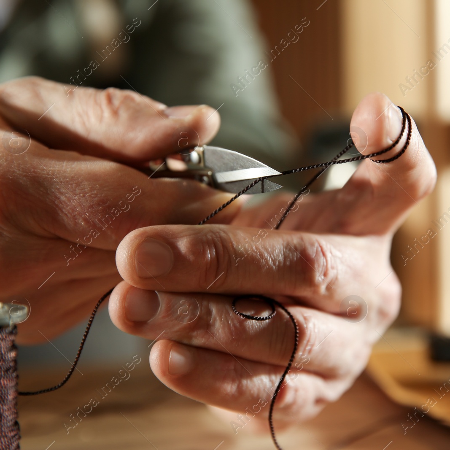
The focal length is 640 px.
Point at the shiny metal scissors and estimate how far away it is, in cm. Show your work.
Position in the image: (217, 169)
Edge pixels: (143, 168), (279, 173)
Apparent span = √((279 − 143)² + (173 − 168)²) = 136 px
Real span ≈ 4.2 cm
Distance = focal length × real span ÷ apparent span = 640 × 4.2 ÷ 136 = 19.8 cm
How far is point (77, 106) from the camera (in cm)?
19.6
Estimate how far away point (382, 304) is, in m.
0.257
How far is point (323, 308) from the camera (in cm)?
23.1
